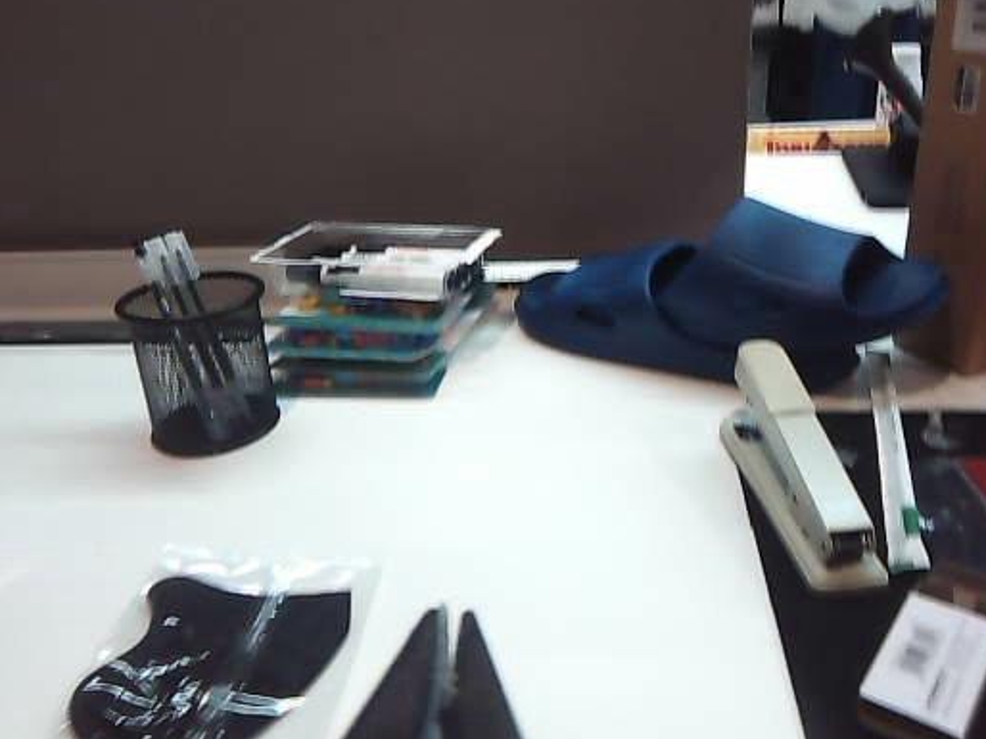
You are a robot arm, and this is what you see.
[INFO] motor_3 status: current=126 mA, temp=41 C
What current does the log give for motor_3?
The log gives a current of 126 mA for motor_3.
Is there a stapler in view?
Yes, there is.
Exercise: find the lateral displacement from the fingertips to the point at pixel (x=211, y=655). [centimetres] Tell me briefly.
Best guess: 14.1cm to the left.
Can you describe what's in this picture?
A gripper points over a white table holding a mesh pen cup, a stack of clear cases, blue slides, a stapler and a black item in a clear plastic bag.
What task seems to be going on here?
Possibly picking up an item from the table.
